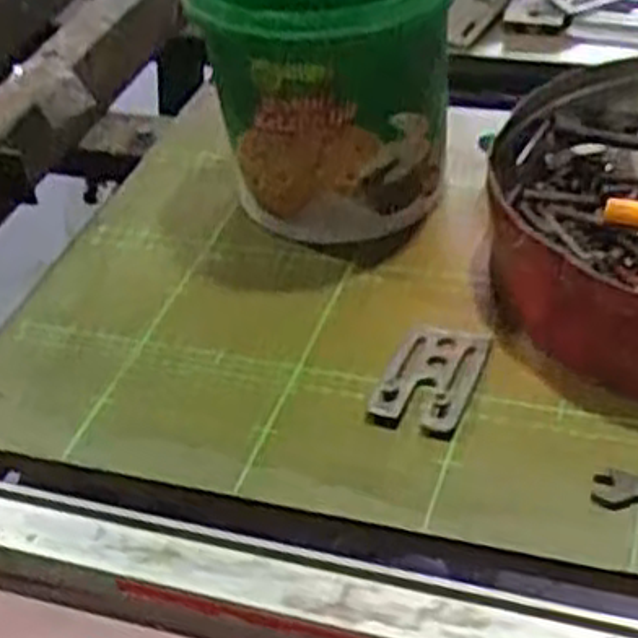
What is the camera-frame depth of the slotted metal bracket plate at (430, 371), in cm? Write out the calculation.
Opposite edges: (468, 332), (426, 436)
Actual size across the line of sight ~ 6.3 cm
Size in pixels = sqrt((468 - 426)**2 + (436 - 332)**2) = 112 px
Focal length ~ 1070 px
Depth = focal length * actual size / size in pixels = 1070 * 6.3 / 112 = 60.2 cm
